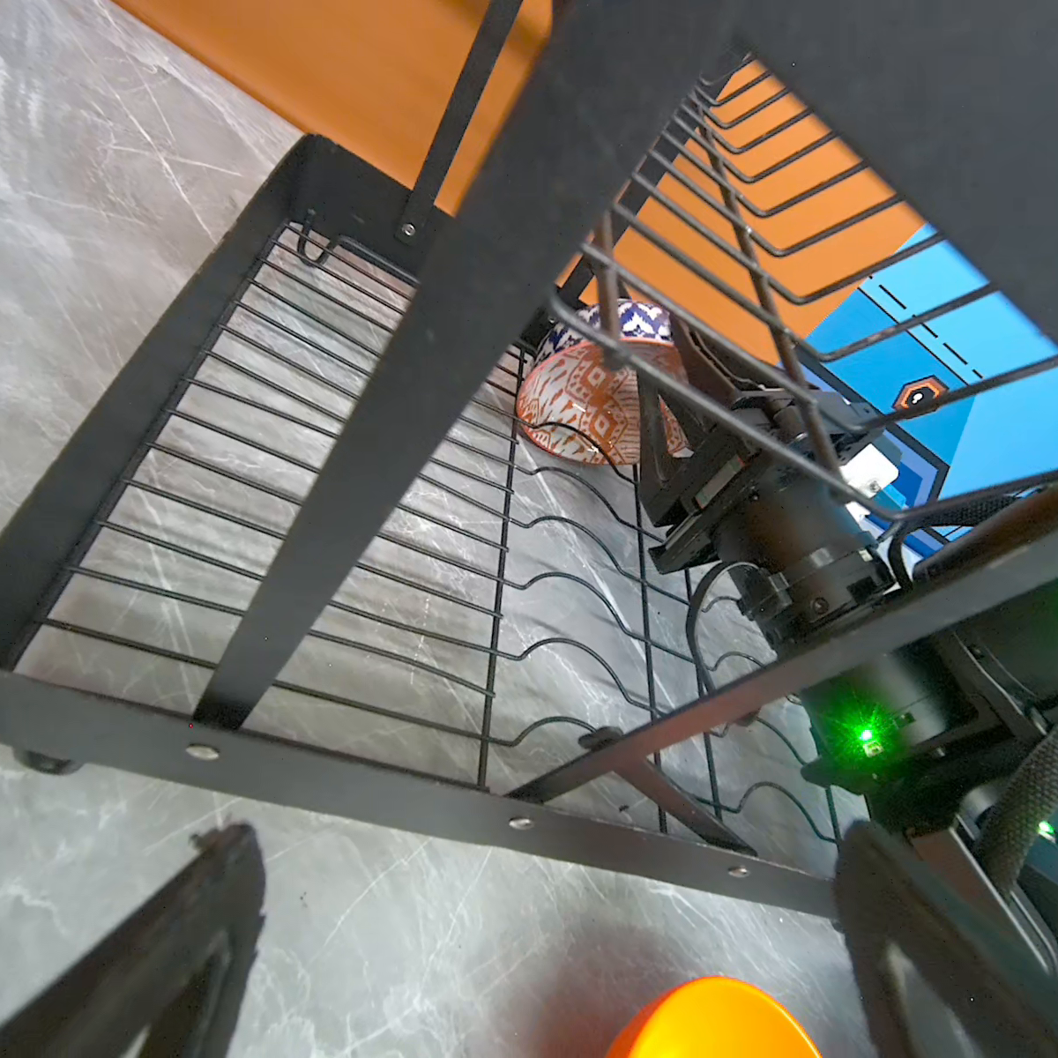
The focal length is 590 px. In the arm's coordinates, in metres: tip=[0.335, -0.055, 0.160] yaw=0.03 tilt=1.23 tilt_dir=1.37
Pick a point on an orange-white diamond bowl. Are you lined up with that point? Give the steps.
Orange-white diamond bowl: at (567, 413)
Spot straight below the gripper: (292, 959)
Offset right in the picture ≈ 0.087 m
Offset up in the picture ≈ 0.264 m
Picture right, in the arm's axes = (cos(yaw), sin(yaw)) = (cos(0.03), sin(0.03)) = (1.000, 0.030)
Picture up, in the arm's axes = (-sin(yaw), cos(yaw)) = (-0.030, 1.000)
Move = offset right × picture right + offset up × picture up = 0.087 × (1.000, 0.030) + 0.264 × (-0.030, 1.000) = (0.079, 0.267) m
New position = tip + move = (0.335, -0.055) + (0.079, 0.267) = (0.414, 0.212) m
Distance to move = √(0.079² + 0.267²) = 0.278 m
Lined up (within 0.02 m)? 0.278 ≥ 0.02, so no
